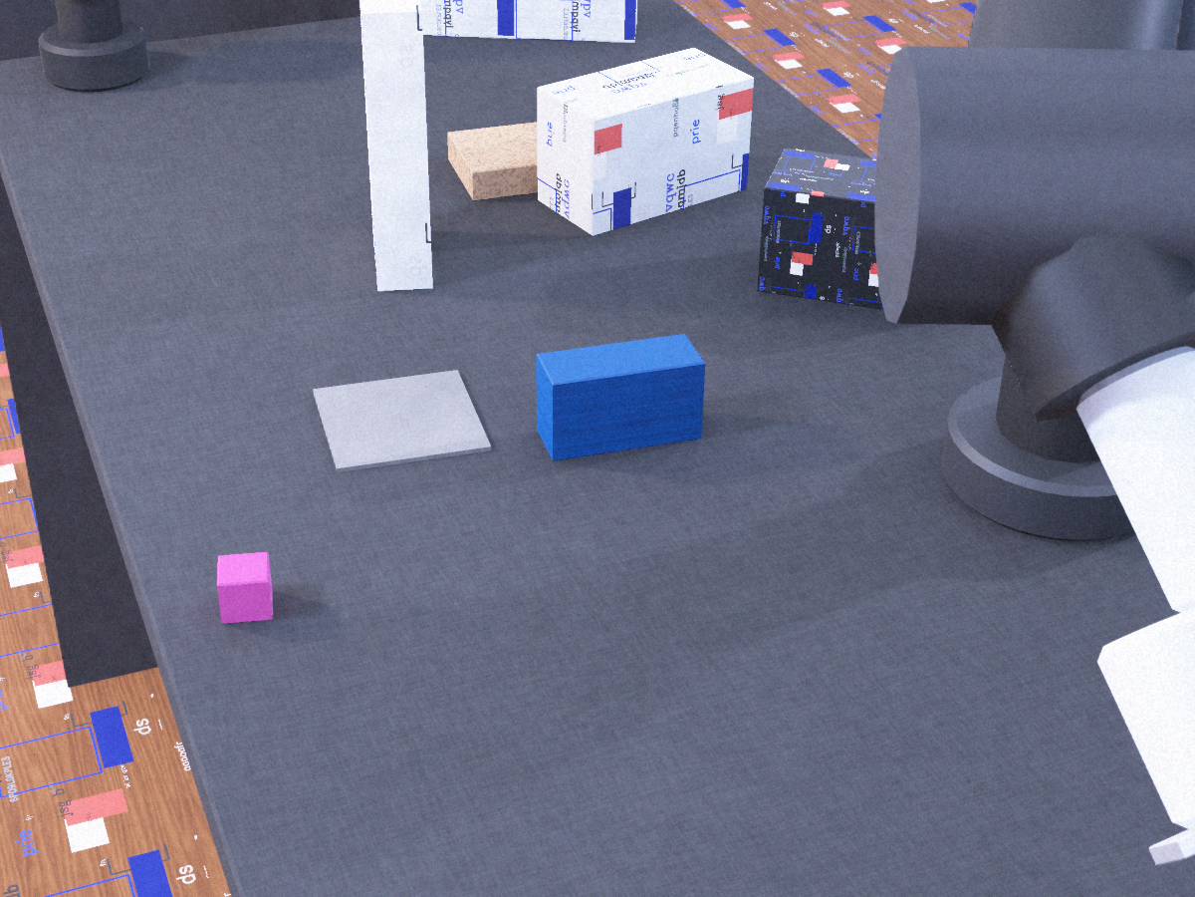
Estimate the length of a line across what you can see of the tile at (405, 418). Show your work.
Actual size: about 8.6 cm
Edges: (325, 430), (474, 409)
Size in the image = sqrt((474 - 325)^2 + (430 - 409)^2) = 150 px
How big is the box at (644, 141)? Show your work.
Actual size: about 15.4 cm
Edges: (538, 168), (751, 114)
Size in the image = sqrt((751 - 538)^2 + (168 - 114)^2) = 220 px
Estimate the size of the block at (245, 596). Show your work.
Actual size: about 3.3 cm
Edges: (242, 554), (247, 621)
Size in the image = sqrt((247 - 242)^2 + (621 - 554)^2) = 67 px
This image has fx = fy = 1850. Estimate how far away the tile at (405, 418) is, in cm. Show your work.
Depth = focal length * actual size / size in the image = 1850 * 8.6 / 150 = 106.1 cm
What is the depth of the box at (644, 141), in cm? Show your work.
Depth = focal length * actual size / size in the image = 1850 * 15.4 / 220 = 129.5 cm
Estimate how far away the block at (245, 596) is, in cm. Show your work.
Depth = focal length * actual size / size in the image = 1850 * 3.3 / 67 = 91.1 cm
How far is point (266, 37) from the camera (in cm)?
156.2
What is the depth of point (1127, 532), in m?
0.970
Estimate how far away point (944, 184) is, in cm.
57.9
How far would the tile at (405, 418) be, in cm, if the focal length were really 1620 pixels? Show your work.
Depth = focal length * actual size / size in the image = 1620 * 8.6 / 150 = 92.9 cm
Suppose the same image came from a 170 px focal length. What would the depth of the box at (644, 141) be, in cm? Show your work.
Depth = focal length * actual size / size in the image = 170 * 15.4 / 220 = 11.9 cm
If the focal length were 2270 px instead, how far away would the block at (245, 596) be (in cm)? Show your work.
Depth = focal length * actual size / size in the image = 2270 * 3.3 / 67 = 111.8 cm
